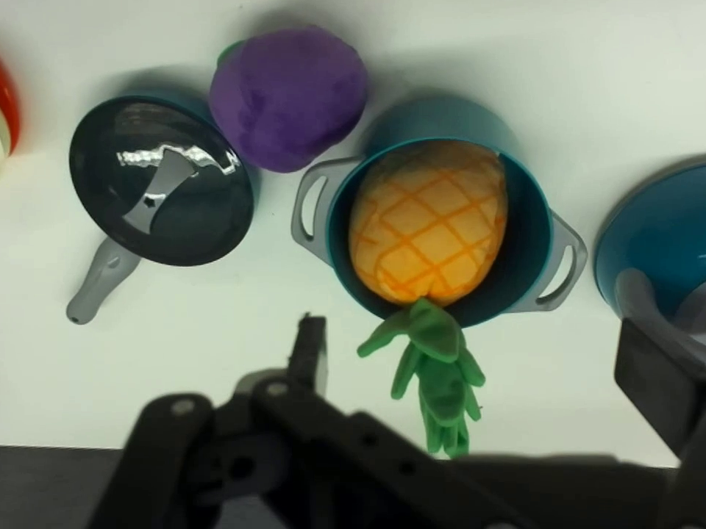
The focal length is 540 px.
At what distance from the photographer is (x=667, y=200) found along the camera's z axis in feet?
0.999

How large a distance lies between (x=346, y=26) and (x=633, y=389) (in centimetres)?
23.6

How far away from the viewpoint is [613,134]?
31.2 cm

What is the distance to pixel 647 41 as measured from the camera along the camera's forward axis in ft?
0.930

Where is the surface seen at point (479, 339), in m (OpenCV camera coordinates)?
(0.096, 0.057, 0.406)

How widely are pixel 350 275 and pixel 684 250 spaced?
0.590 ft

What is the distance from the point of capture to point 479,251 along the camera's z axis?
0.252 meters

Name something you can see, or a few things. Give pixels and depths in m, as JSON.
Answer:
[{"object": "purple toy", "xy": [290, 95], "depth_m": 0.260}, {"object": "plushie", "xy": [432, 221], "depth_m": 0.246}, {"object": "lidded pan", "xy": [165, 190], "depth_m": 0.315}, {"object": "blue pot", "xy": [444, 117], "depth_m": 0.269}]

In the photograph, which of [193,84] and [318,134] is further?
[193,84]

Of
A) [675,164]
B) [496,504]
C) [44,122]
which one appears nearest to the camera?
[496,504]

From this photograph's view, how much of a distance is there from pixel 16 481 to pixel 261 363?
0.927m

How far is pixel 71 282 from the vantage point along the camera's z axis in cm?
41.5

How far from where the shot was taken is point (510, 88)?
0.999ft

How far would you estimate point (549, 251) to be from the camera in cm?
25.8

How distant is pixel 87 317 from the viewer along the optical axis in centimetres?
40.4

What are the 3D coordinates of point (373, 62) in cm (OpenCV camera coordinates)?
(1.2, -11.5, 30.5)

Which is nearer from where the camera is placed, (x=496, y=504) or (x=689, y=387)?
(x=496, y=504)

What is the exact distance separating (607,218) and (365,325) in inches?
7.21
